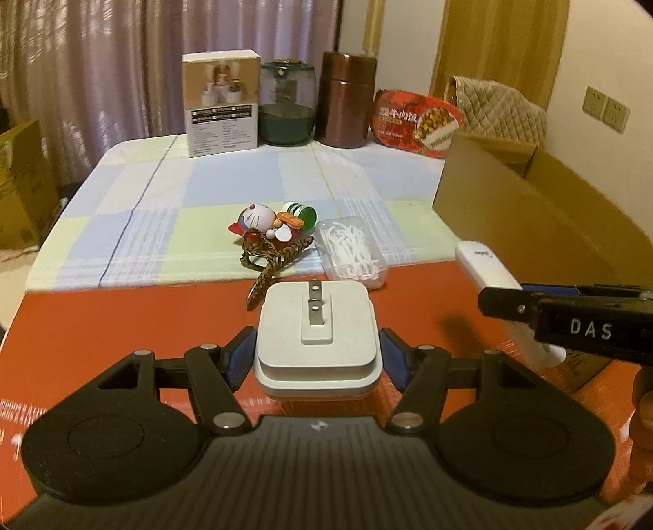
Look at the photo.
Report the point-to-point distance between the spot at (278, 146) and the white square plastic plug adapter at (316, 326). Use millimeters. My estimate is 496 mm.
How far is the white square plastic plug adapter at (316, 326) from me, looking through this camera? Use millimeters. Maybe 134 mm.
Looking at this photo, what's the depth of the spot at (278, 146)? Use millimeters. Somewhere near 556 mm.
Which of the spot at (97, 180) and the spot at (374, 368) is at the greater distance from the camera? The spot at (97, 180) is deeper.
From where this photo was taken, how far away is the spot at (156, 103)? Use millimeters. Looks like 1102 mm.
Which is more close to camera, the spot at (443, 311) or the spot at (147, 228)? I'd say the spot at (443, 311).
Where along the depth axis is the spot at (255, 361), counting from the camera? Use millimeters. I'd say 129 mm.
